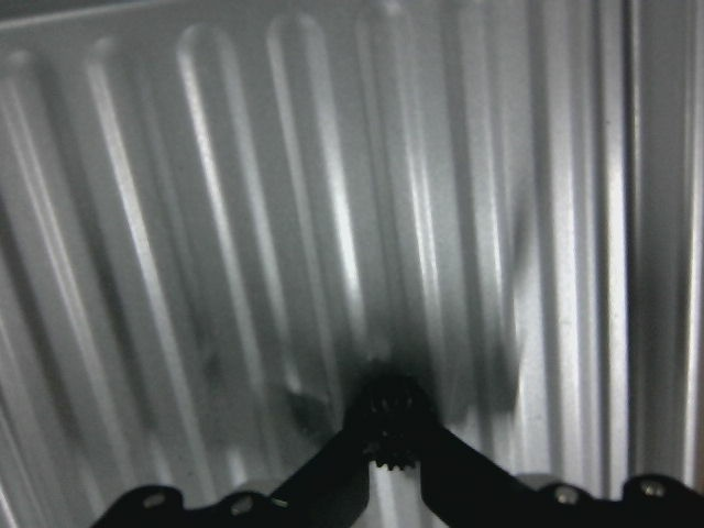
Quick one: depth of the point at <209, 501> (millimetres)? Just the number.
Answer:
145
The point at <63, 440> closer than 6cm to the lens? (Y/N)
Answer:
N
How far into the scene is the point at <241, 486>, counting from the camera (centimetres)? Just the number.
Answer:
14.3
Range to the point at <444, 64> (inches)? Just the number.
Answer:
4.7
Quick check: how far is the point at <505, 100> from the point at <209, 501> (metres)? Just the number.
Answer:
0.133
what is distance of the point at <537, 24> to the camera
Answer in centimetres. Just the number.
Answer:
11.9
